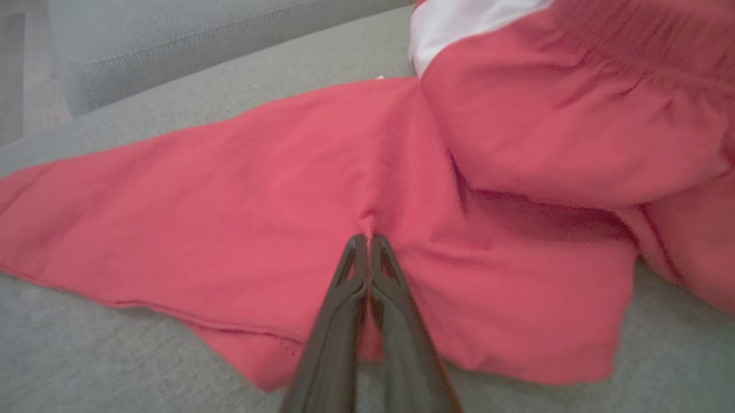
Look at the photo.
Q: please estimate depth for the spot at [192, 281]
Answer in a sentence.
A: The spot at [192, 281] lies at roughly 4.1 inches from the camera.
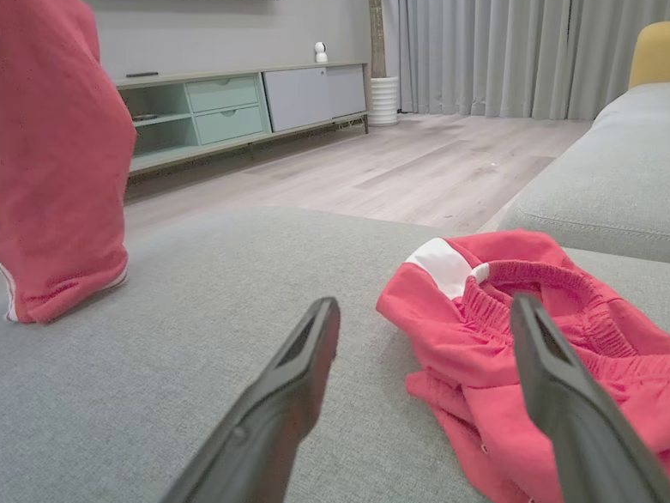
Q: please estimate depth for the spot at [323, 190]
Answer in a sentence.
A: The spot at [323, 190] lies at roughly 80.1 inches from the camera.
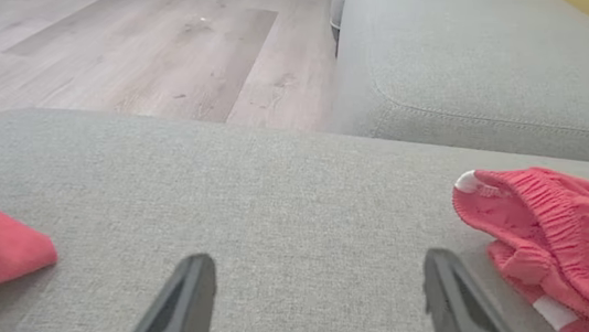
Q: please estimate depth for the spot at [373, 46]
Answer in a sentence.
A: The spot at [373, 46] lies at roughly 34.5 inches from the camera.
